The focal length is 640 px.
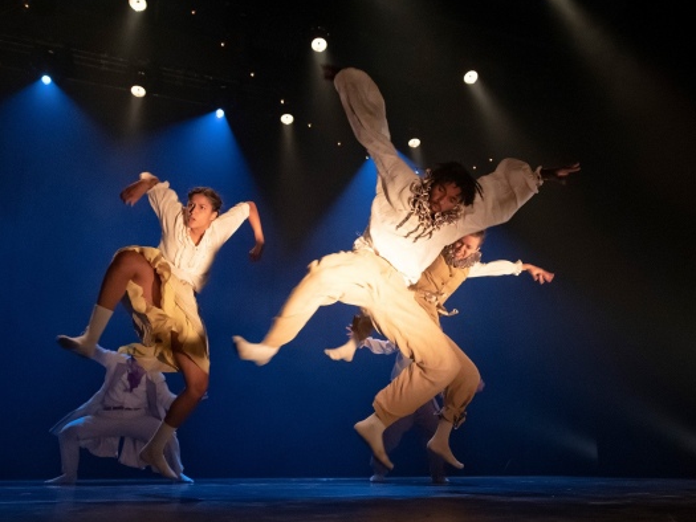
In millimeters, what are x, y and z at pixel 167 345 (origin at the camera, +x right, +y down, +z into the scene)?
(-1028, 482, 3694)

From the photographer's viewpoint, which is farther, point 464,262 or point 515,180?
point 464,262

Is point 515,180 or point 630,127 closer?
point 515,180

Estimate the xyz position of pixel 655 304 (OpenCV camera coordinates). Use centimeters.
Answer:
(305, 43, 625)

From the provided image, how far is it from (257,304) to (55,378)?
88.6 inches

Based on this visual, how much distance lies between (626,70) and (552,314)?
2.79 m

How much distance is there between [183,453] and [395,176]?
15.4ft

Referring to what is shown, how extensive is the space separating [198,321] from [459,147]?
16.4ft

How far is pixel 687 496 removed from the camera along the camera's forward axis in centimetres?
249

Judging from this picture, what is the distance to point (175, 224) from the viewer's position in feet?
13.4

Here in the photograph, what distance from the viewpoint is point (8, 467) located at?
21.2 feet

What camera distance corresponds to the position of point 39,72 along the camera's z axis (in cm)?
675

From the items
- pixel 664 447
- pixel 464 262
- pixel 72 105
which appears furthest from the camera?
pixel 72 105

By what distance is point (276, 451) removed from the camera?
7196 millimetres

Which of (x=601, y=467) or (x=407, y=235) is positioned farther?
(x=601, y=467)

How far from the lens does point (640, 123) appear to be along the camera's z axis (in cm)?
635

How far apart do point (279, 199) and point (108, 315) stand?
4.46m

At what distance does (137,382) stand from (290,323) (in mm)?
2362

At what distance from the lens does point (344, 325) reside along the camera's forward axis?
7.62 metres

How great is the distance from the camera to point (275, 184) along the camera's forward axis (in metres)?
7.94

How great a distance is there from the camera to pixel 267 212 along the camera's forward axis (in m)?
7.82

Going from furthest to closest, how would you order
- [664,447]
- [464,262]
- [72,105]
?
[72,105] > [664,447] > [464,262]

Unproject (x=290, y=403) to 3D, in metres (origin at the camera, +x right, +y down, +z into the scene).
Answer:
(-0.65, 1.64, 7.38)
